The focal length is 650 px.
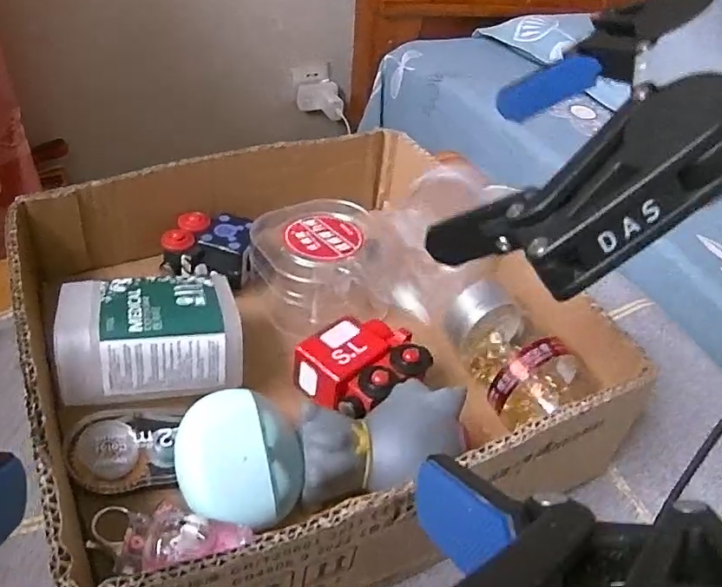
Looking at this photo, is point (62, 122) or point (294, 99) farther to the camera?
point (294, 99)

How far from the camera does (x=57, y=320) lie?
258 mm

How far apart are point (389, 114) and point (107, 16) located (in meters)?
0.544

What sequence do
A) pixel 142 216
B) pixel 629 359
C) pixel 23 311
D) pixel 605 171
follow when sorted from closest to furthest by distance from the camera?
pixel 605 171
pixel 23 311
pixel 629 359
pixel 142 216

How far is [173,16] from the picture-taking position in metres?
1.090

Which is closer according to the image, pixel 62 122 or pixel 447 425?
pixel 447 425

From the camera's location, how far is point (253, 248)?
0.337 metres

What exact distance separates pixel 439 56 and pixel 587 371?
0.915m

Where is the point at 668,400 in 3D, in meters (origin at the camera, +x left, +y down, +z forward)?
(-0.191, 0.062, 0.360)

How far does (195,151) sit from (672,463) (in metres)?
1.159

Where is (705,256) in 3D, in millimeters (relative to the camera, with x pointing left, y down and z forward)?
(-425, -45, 706)

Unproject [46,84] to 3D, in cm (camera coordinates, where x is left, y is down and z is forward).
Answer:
(55.7, -38.9, 103.3)

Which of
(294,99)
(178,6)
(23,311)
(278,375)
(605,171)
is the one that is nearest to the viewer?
(605,171)

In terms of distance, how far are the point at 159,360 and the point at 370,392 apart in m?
0.093

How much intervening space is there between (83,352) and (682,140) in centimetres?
23.7

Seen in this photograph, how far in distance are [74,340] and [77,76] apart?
3.249 feet

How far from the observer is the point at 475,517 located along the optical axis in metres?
0.116

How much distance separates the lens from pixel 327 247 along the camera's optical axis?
0.340m

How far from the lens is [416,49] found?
110.8 centimetres

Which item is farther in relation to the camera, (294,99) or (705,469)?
(294,99)

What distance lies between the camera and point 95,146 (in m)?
1.160

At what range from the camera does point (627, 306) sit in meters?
0.427

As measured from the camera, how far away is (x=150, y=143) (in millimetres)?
1222
